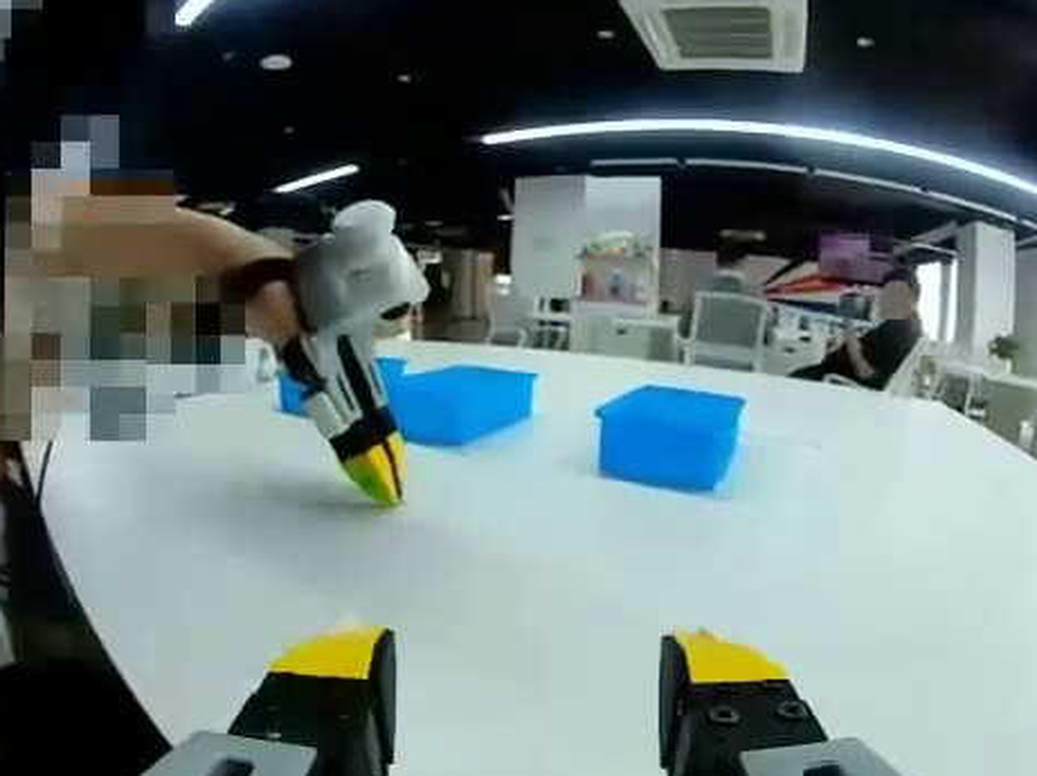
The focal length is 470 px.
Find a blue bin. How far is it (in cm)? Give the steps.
Pixel: (666, 437)
Edges: (601, 427), (735, 447)
Apparent size = sqrt((735 - 601)^2 + (447 - 427)^2) = 135 px
Actual size ≈ 11.8 cm
Distance = focal length * actual size / apparent size = 470 * 11.8 / 135 = 41.1 cm
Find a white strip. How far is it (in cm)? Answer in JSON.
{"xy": [642, 122], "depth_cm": 336.8}
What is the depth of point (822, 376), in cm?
207.3
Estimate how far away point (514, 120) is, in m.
3.492
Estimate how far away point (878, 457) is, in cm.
45.6
